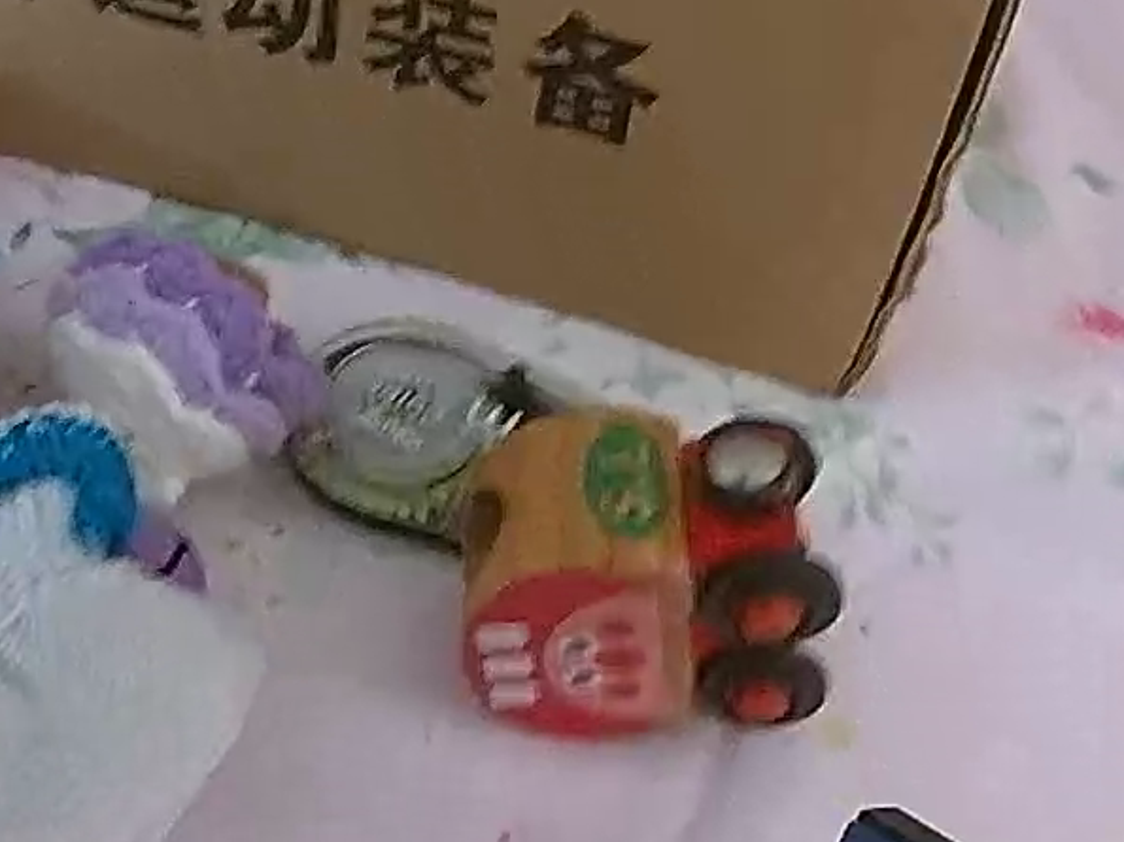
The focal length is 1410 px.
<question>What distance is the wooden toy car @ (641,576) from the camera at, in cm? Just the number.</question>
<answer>18</answer>
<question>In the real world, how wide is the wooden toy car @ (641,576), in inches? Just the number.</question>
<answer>2</answer>
